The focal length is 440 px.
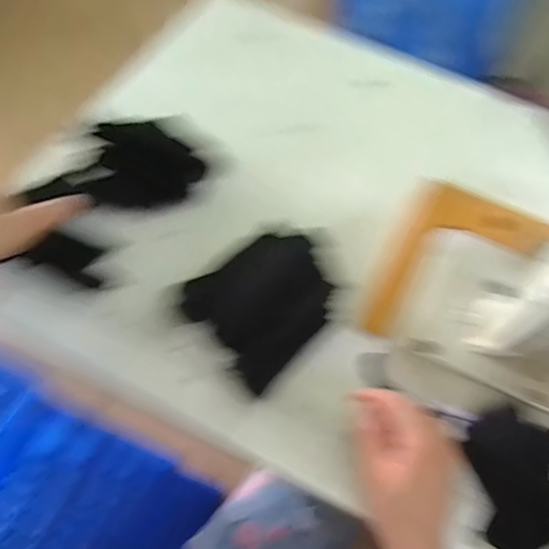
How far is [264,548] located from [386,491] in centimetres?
23.4

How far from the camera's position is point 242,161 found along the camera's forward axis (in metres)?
0.548

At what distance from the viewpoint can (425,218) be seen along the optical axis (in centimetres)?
46.9

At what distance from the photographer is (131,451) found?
0.555 m

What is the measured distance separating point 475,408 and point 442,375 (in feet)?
0.139

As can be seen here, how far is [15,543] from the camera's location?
427mm

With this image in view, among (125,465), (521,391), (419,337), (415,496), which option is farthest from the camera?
(125,465)

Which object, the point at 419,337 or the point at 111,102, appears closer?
the point at 419,337

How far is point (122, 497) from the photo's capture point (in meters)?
0.576

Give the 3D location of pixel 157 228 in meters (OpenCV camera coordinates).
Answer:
(-0.117, -0.042, 0.505)

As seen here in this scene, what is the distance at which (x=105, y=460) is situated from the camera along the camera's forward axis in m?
0.516

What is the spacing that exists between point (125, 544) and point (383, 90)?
713mm

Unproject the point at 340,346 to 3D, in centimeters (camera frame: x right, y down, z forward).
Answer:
(6.4, 7.0, 41.4)

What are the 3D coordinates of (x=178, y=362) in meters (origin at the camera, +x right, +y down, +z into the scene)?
(-0.088, 0.087, 0.433)

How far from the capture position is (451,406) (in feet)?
1.219

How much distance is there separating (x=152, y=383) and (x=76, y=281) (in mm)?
126

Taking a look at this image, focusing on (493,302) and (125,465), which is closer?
(493,302)

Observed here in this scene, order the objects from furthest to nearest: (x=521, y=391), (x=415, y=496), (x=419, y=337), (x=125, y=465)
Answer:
(x=125, y=465) → (x=419, y=337) → (x=521, y=391) → (x=415, y=496)

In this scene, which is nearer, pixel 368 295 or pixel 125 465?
pixel 368 295

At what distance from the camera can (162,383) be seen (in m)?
0.434

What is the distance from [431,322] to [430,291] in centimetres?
3.1

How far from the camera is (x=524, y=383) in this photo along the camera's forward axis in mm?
354

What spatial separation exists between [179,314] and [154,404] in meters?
0.090
